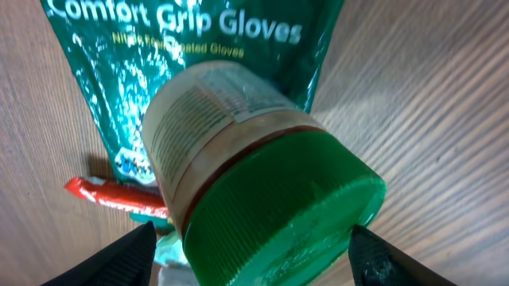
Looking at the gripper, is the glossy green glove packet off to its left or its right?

Left.

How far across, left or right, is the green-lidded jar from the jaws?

5 mm to the right.

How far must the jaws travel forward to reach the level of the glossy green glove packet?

Around 65 mm.

